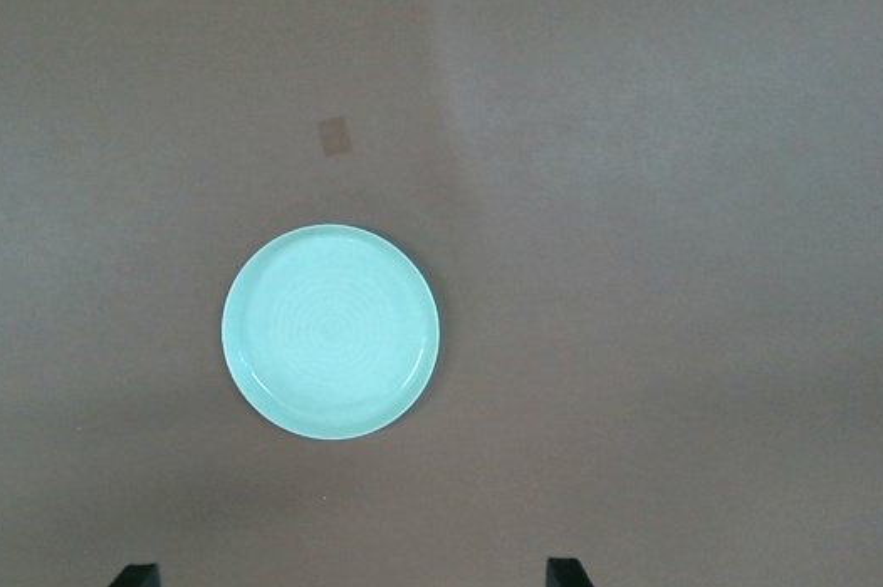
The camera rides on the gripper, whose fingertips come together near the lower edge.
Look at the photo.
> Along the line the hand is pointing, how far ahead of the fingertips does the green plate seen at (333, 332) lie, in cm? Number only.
40.6
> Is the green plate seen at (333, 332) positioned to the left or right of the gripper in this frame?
left
